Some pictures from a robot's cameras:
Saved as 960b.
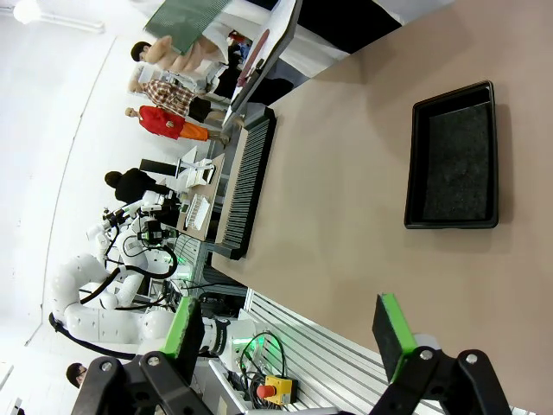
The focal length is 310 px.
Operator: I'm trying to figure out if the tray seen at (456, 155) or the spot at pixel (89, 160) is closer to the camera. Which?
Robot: the tray seen at (456, 155)
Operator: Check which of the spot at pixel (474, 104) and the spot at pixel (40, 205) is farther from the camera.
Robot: the spot at pixel (40, 205)
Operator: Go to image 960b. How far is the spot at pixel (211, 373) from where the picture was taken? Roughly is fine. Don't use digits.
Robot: one hundred seventeen centimetres
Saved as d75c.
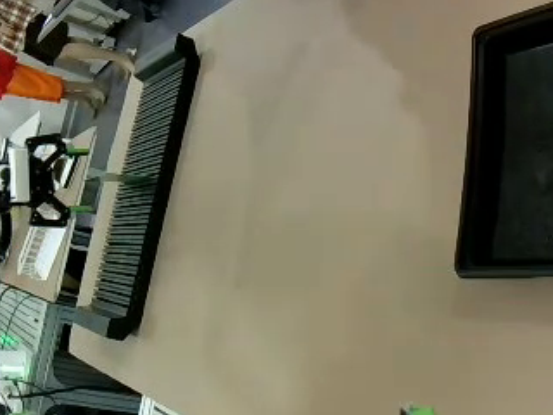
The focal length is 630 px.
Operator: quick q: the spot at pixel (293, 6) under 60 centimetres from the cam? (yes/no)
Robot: no
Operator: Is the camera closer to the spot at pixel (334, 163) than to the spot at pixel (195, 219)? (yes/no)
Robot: yes
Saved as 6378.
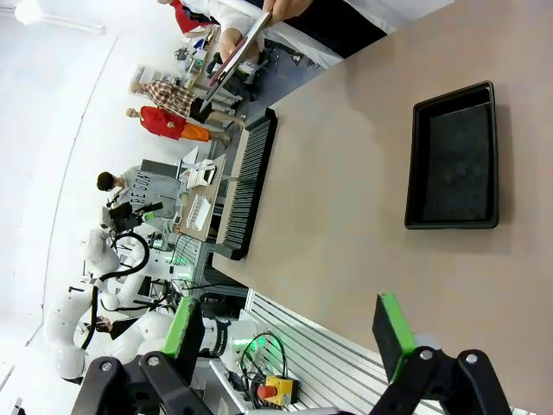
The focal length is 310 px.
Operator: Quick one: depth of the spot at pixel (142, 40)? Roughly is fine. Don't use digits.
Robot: four hundred forty-nine centimetres
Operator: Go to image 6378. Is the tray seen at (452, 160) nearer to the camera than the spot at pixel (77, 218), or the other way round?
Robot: the tray seen at (452, 160)
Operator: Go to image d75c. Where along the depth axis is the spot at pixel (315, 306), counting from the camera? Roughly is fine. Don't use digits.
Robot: fifty-seven centimetres
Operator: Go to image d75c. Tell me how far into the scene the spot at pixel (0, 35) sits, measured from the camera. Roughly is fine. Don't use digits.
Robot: three hundred eighty-six centimetres
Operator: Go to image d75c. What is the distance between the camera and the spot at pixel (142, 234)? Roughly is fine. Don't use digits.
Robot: ninety-one centimetres
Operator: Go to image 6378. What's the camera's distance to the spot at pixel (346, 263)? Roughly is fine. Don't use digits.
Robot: fifty-three centimetres
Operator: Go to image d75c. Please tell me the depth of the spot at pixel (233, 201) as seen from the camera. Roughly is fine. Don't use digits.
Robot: seventy-five centimetres
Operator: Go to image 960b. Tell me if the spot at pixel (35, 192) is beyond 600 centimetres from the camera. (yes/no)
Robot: no
